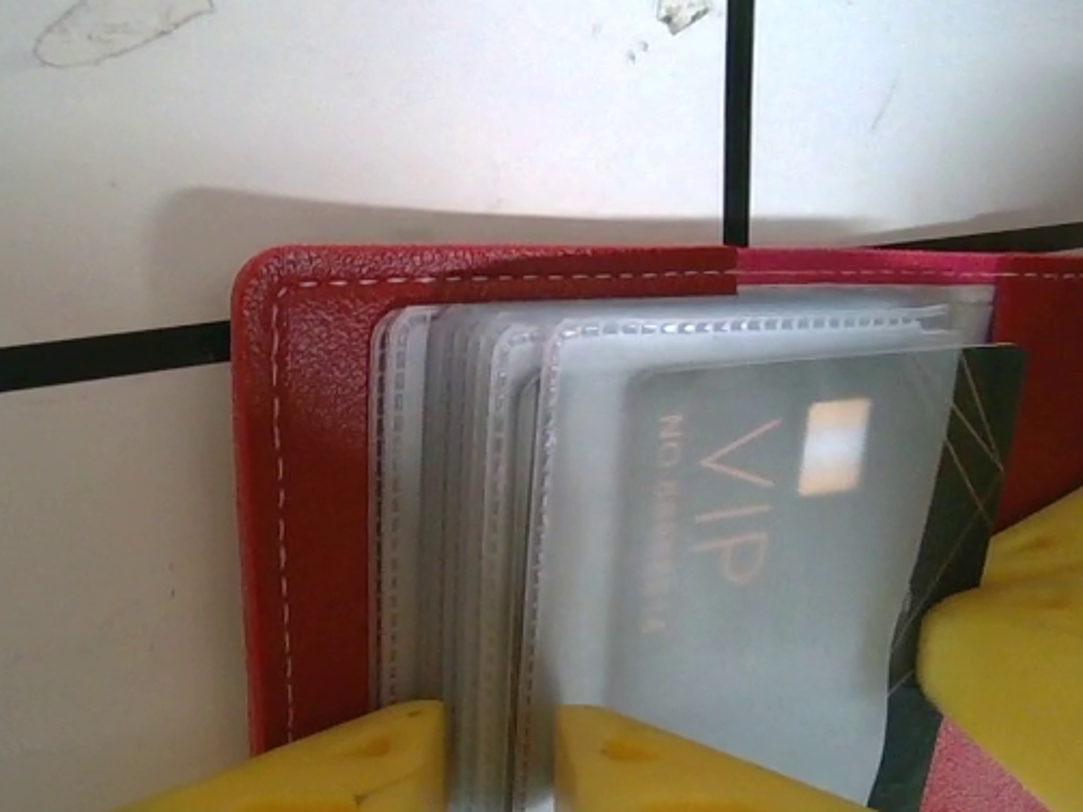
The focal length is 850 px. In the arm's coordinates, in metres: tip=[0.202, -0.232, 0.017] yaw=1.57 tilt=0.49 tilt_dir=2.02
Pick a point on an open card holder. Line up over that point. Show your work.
Open card holder: pixel (306, 494)
Going straight down, the gripper lands at: (497, 743)
Gap right in the image: about -0.019 m
Gap up in the image: about 0.030 m
Image right, in the arm's axes = (cos(yaw), sin(yaw)) = (cos(1.57), sin(1.57)) = (0.001, 1.000)
Image up, in the arm's axes = (-sin(yaw), cos(yaw)) = (-1.000, 0.001)
Move = gap right * image right + gap up * image up = -0.019 * (0.001, 1.000) + 0.030 * (-1.000, 0.001) = (-0.030, -0.019) m
Target = tip + move = (0.202, -0.232) + (-0.030, -0.019) = (0.172, -0.251) m
Length of the move = sqrt((-0.030)^2 + (-0.019)^2) = 0.036 m
Lined up before moving (within 0.02 m)? 0.036 >= 0.02, so no
